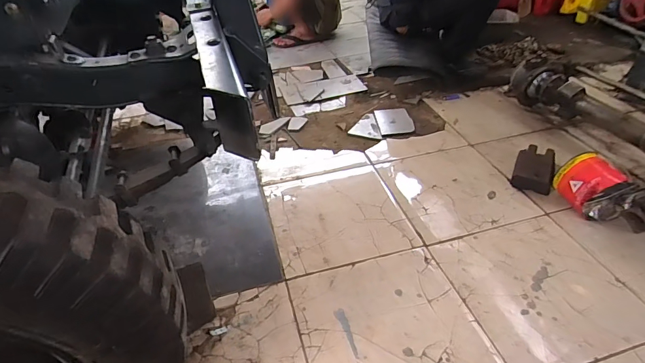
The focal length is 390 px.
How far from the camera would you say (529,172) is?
1298mm

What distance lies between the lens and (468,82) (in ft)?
6.019

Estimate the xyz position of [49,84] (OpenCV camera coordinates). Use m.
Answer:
(-0.448, -0.159, 0.637)

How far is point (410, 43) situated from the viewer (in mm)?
1870

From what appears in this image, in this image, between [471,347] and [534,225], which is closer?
[471,347]

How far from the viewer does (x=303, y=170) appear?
1.408 meters

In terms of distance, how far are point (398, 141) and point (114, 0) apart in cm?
112.4

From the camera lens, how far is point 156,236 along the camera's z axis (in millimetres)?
1184

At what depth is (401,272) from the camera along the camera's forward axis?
1048 mm

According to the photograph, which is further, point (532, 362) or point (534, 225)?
point (534, 225)

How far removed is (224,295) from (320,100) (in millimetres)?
1102

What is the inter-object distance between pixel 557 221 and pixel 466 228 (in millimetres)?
263

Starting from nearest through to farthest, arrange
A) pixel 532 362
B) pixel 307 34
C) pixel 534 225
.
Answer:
pixel 532 362, pixel 534 225, pixel 307 34

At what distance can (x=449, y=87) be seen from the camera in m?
1.857

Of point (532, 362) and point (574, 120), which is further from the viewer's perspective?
point (574, 120)

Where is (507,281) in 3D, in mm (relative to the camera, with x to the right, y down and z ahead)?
(478, 257, 1002)

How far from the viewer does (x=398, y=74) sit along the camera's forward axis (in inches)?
75.32

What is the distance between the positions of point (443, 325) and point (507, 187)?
576mm

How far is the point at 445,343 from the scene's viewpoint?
87.3cm

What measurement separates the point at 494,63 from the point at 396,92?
535mm

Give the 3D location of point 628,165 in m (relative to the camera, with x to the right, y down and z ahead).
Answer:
(1.054, -0.055, 1.336)

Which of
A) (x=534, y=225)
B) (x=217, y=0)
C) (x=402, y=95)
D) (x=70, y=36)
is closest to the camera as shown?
(x=217, y=0)

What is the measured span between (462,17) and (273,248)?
4.397 feet
